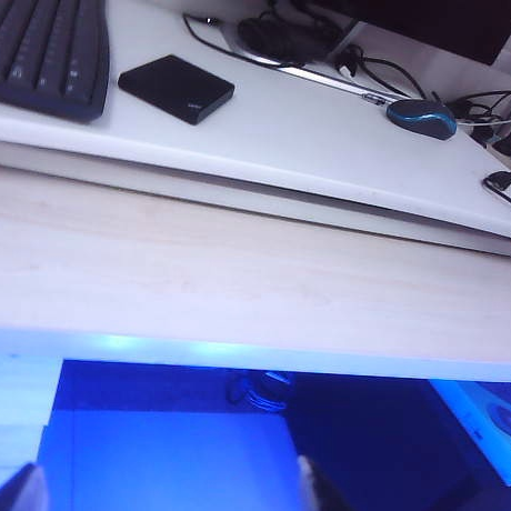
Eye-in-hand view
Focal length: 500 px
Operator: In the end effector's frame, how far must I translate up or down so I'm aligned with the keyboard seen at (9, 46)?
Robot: Move 4.0 centimetres up.
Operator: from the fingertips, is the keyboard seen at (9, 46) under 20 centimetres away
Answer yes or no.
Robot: no
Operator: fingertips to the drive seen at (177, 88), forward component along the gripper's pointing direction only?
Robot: The drive seen at (177, 88): 42.8 centimetres.
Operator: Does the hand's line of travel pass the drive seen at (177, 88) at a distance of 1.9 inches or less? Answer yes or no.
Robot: yes
